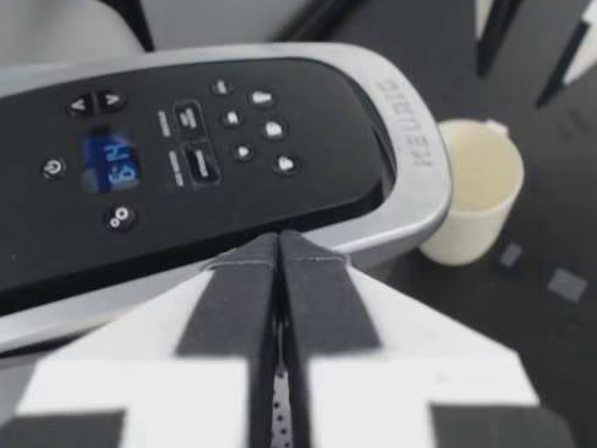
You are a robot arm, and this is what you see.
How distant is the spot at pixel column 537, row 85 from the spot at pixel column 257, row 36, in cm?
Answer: About 24 cm, straight-line.
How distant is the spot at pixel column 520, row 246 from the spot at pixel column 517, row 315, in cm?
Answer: About 6 cm, straight-line.
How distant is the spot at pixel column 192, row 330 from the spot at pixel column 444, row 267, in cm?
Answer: About 52 cm, straight-line.
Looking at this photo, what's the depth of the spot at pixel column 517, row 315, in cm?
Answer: That's 56 cm.
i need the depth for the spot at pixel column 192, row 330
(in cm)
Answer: I'd estimate 8 cm.
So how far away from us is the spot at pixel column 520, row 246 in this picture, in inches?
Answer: It's about 23 in away.
